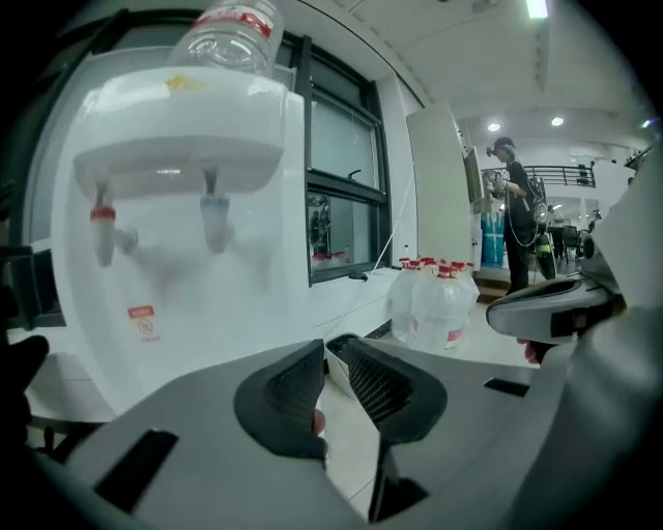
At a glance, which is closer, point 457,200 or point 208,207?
point 208,207

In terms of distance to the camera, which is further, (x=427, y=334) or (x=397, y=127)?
(x=397, y=127)

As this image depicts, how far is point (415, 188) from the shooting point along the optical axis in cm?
113.0

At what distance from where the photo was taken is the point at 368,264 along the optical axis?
52.79 inches

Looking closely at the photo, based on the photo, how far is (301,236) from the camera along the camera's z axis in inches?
6.82

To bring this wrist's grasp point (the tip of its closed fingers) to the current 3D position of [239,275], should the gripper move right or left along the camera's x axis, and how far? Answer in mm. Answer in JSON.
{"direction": "left", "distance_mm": 111}

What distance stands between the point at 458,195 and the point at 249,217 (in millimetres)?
1321

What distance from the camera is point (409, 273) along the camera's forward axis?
0.85 metres

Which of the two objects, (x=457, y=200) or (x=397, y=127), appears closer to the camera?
(x=457, y=200)

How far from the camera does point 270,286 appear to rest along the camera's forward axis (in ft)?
0.59

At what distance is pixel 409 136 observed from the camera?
1068 millimetres

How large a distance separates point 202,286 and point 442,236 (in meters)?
1.34

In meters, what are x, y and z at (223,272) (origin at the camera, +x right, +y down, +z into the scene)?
(-0.118, 0.009, 0.150)

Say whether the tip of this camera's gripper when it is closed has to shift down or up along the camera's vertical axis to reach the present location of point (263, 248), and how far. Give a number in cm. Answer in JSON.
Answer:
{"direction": "up", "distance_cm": 7.2}

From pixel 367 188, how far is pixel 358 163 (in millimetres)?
243

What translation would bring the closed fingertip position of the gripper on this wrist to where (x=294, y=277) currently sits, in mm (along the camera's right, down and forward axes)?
(-50, -39, 62)

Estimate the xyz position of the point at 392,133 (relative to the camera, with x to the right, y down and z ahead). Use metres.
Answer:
(0.568, -1.254, 1.171)

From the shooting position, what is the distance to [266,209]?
0.545 ft

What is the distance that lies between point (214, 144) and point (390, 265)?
4.676 feet

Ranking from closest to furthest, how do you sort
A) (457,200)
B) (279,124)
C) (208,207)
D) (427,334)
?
1. (208,207)
2. (279,124)
3. (427,334)
4. (457,200)

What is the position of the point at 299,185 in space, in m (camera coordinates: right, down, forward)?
(-0.036, -0.089, 0.164)

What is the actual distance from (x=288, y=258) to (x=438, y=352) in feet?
2.55

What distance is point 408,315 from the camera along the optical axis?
0.78 m

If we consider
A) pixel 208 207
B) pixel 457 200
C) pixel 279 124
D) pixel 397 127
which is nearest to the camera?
pixel 208 207

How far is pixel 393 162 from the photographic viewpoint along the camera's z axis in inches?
48.54

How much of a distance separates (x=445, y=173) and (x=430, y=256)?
656 millimetres

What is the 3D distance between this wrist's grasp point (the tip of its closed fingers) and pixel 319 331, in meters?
0.58
